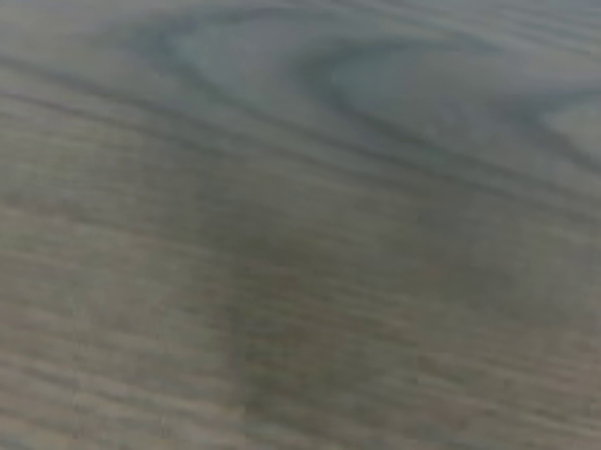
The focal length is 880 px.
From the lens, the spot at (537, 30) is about 48.3 centimeters away.
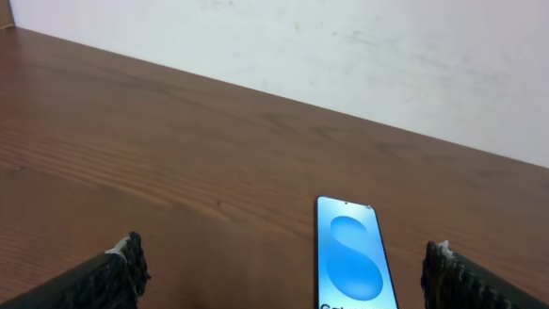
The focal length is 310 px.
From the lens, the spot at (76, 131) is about 38.3 centimeters away.
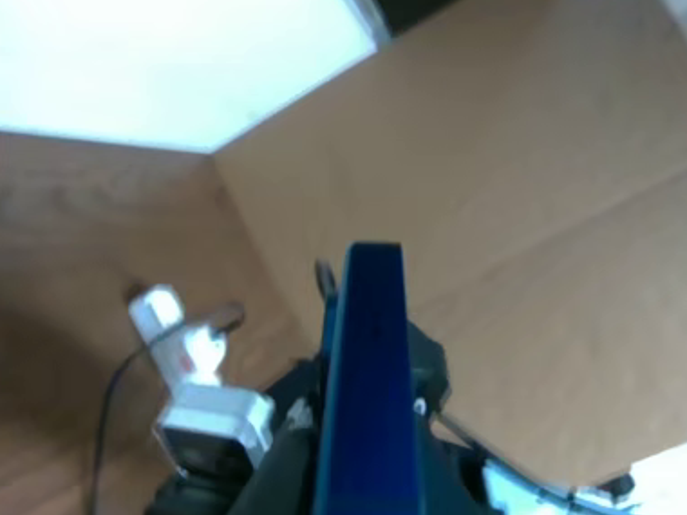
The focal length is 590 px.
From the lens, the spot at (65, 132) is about 68.1 centimeters away.
